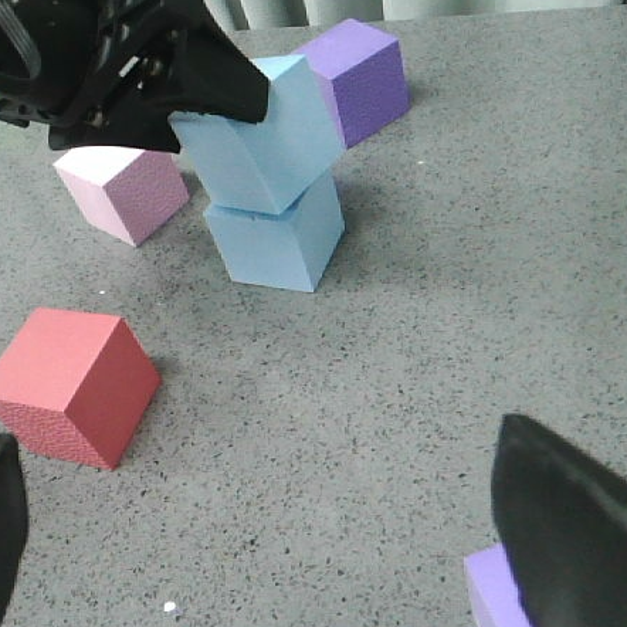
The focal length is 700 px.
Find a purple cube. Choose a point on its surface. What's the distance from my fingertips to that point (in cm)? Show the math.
Where the fingertips would meet: pixel (270, 477), depth ≈ 11.7 cm
Purple cube: pixel (356, 60), depth ≈ 48.8 cm
Ahead = object depth − fingertip depth = 48.8 − 11.7 = 37.1 cm
Right of the fingertips ≈ 7.0 cm
Down from the fingertips ≈ -18.9 cm
Straight-line distance = √(ahead² + right² + down²) = √(37.1² + 7.0² + (-18.9)²) = 42.2 cm
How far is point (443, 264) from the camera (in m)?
0.419
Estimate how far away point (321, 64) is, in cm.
49.8
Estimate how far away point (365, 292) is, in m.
0.421
